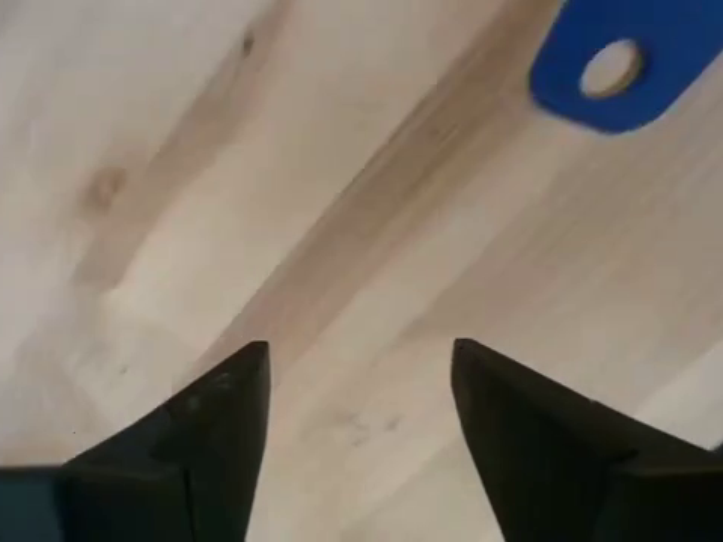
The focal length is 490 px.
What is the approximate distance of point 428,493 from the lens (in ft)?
0.63

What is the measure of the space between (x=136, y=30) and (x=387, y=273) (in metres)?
0.09

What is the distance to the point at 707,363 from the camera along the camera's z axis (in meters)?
0.18

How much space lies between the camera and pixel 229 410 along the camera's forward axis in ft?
0.23

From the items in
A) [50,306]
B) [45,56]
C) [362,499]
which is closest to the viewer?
[45,56]

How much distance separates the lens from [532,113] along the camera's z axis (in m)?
0.14

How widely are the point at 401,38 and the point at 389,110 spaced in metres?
0.02

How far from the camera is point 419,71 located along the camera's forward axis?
0.425 ft

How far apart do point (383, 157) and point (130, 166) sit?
7.0cm

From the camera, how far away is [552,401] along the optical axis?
7.4cm

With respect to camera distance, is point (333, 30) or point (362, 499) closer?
point (333, 30)

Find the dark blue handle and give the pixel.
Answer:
(610, 68)

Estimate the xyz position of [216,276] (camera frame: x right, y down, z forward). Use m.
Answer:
(-0.044, 0.002, 0.145)

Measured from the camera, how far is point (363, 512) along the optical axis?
19.3 centimetres

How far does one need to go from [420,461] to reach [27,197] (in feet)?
0.52

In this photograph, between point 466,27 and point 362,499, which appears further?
point 362,499

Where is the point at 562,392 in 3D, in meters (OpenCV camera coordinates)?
(0.031, 0.019, 0.077)

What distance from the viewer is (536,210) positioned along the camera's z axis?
15.0cm
